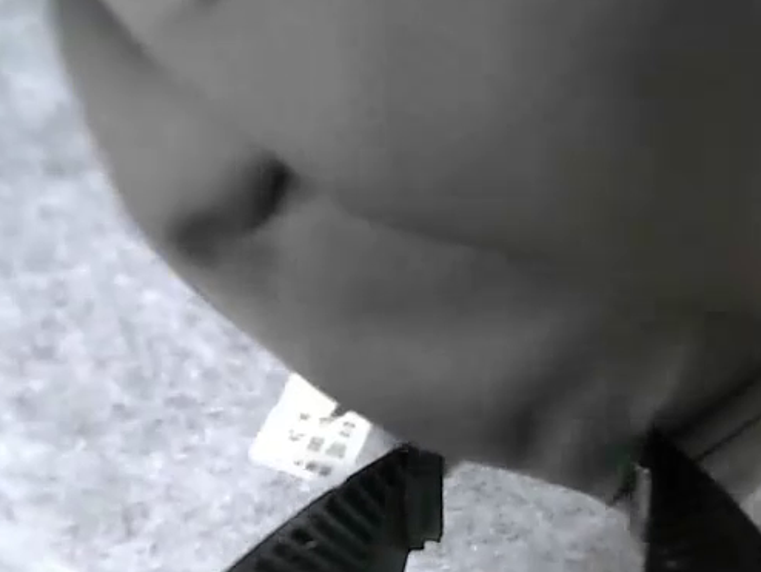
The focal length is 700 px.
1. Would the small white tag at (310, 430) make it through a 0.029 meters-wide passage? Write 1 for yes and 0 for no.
1
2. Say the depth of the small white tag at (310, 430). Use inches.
approx. 4.6 inches
